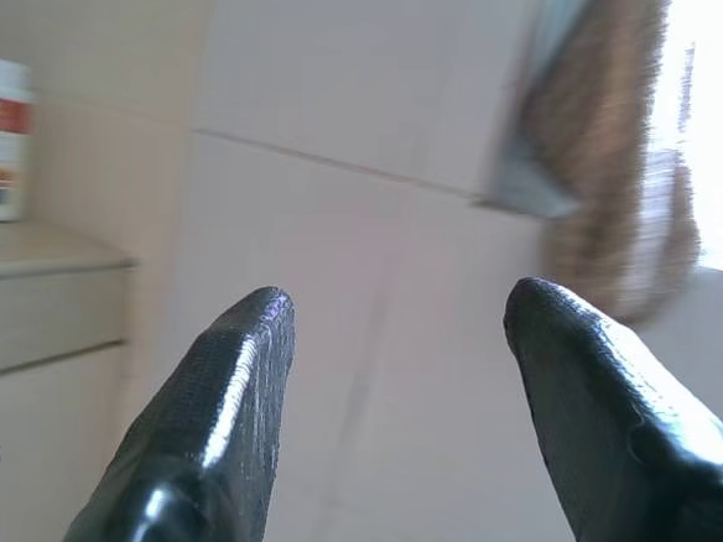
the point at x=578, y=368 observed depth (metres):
0.070
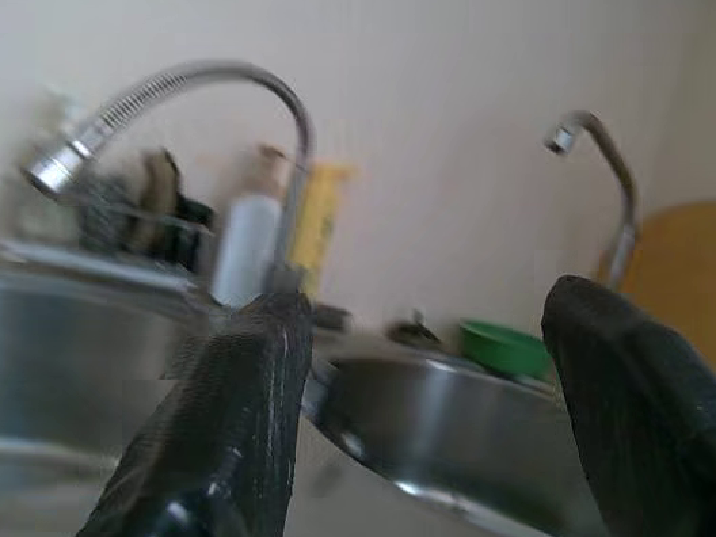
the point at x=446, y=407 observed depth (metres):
0.653
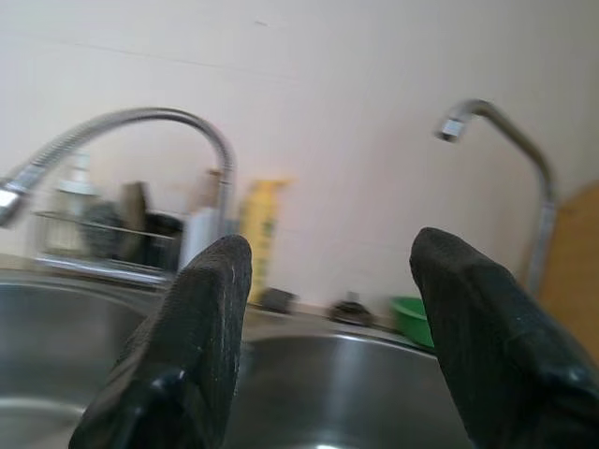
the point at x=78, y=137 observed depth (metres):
0.401
